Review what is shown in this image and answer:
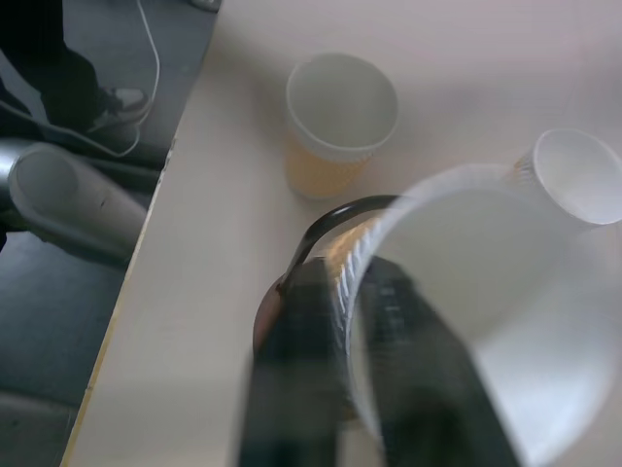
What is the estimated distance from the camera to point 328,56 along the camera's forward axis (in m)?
0.246

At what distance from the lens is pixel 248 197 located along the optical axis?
0.293m

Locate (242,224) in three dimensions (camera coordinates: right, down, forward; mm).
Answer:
(-47, -7, 284)

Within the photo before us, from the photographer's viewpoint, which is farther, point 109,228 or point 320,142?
point 109,228

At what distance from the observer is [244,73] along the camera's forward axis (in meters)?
0.336

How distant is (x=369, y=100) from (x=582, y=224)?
0.163 m

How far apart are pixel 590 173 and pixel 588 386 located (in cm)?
22.4

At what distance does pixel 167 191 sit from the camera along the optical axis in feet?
0.927

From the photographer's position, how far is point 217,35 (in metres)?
0.344

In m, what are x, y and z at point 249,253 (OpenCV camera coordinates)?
(-0.041, 0.014, 0.277)

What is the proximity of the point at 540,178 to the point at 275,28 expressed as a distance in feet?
0.875

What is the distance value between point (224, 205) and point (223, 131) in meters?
0.066

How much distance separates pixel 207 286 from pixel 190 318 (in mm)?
24

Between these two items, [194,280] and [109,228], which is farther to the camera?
[109,228]

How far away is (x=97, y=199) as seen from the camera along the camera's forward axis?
44.4 centimetres

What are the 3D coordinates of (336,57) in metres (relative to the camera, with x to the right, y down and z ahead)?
(0.020, -0.114, 0.247)

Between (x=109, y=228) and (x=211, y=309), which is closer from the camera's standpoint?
(x=211, y=309)

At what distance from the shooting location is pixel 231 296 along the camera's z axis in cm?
26.3

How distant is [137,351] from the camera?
9.45 inches

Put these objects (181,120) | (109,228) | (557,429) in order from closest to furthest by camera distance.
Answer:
(557,429)
(181,120)
(109,228)

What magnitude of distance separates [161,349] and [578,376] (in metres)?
0.221

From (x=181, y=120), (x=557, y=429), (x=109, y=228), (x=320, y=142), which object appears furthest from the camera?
(x=109, y=228)

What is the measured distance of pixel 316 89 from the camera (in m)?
0.243
